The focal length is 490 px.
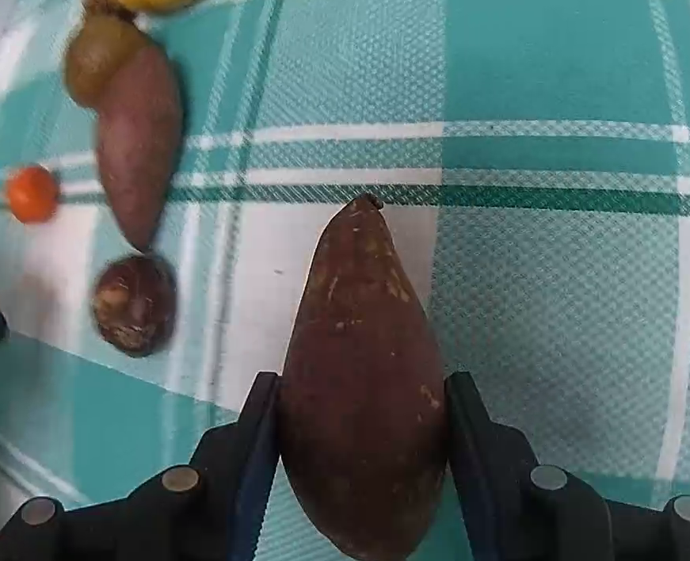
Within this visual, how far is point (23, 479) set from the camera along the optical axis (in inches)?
9.16

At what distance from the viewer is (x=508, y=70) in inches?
5.61

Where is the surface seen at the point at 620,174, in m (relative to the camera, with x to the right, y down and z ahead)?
(0.081, -0.031, 0.125)

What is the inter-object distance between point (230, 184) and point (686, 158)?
0.525 feet

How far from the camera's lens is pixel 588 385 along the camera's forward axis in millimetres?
122

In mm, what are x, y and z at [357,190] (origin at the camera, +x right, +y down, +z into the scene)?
(4, -30, 160)

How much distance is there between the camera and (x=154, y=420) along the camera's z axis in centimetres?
18.6

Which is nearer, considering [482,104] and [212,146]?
[482,104]

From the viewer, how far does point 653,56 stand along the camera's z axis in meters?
0.121

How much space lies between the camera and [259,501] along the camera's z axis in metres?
0.084

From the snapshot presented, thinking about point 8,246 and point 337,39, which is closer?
point 337,39

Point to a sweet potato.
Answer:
(364, 391)

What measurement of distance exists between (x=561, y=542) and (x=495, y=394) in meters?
0.076

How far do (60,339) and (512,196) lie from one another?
0.223 metres

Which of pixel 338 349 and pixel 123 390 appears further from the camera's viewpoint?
pixel 123 390

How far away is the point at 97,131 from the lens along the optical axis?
0.177 meters

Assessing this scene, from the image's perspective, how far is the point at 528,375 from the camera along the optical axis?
0.130 meters

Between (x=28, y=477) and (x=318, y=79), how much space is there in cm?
27.1
